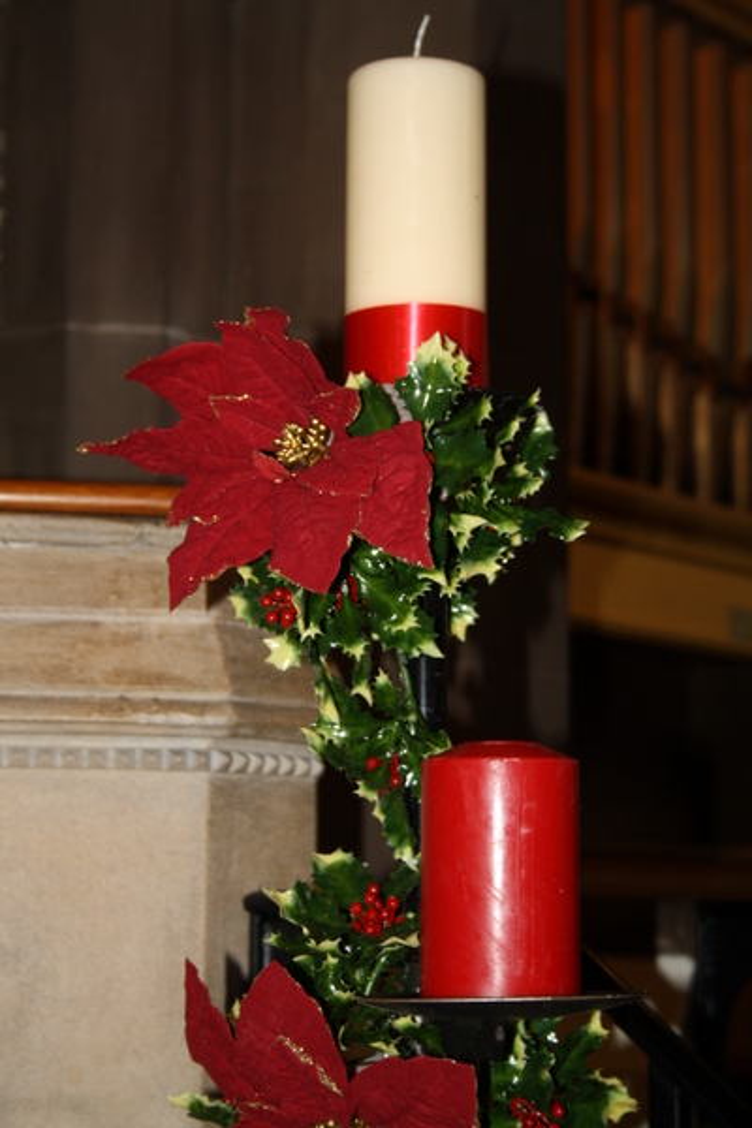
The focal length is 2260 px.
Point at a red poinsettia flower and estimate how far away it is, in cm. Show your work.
Location: (273, 461)
Opposite edges: (130, 375), (427, 555)
Apparent span = √((427 − 130)² + (555 − 375)²) = 347 px
Real span ≈ 18.0 cm
Depth = focal length × real span ÷ apparent span = 2260 × 18.0 ÷ 347 = 117.2 cm
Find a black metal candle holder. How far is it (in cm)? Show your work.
Location: (493, 1018)
Opposite edges: (361, 1002), (640, 995)
Apparent span = √((640 − 361)² + (1002 − 995)²) = 279 px
Real span ≈ 13.2 cm
Depth = focal length × real span ÷ apparent span = 2260 × 13.2 ÷ 279 = 106.9 cm
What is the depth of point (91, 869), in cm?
135.8
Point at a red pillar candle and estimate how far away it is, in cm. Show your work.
Location: (499, 873)
Opposite edges: (499, 997), (501, 741)
Apparent span = √((501 − 499)² + (997 − 741)²) = 256 px
Real span ≈ 12.3 cm
Depth = focal length × real span ÷ apparent span = 2260 × 12.3 ÷ 256 = 108.6 cm
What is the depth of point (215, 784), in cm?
137.6
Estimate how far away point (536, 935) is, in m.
1.081
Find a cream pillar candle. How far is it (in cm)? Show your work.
Location: (414, 213)
Opposite edges: (403, 375), (422, 59)
Apparent span = √((422 − 403)² + (375 − 59)²) = 317 px
Real span ≈ 17.4 cm
Depth = focal length × real span ÷ apparent span = 2260 × 17.4 ÷ 317 = 124.1 cm
